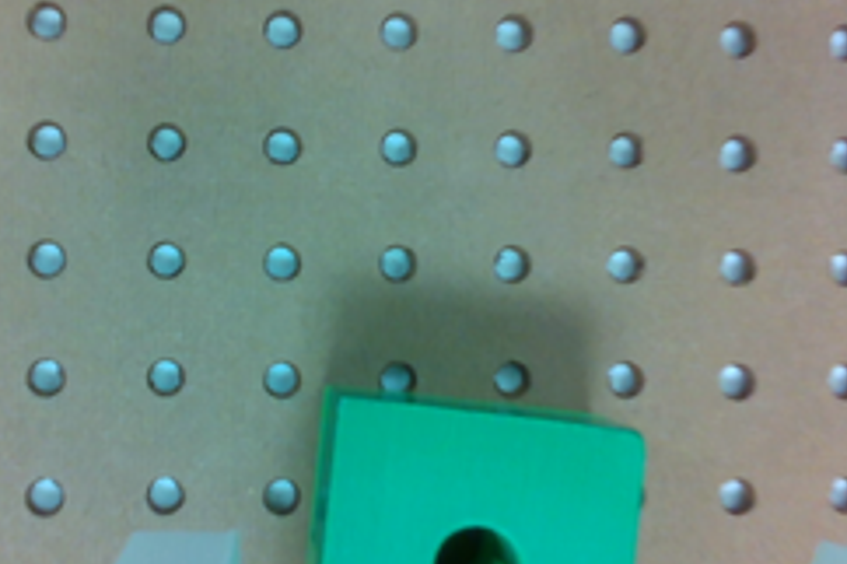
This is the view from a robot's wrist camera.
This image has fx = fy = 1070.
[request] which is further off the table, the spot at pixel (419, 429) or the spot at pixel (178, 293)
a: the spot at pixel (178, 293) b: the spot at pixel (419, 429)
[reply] b
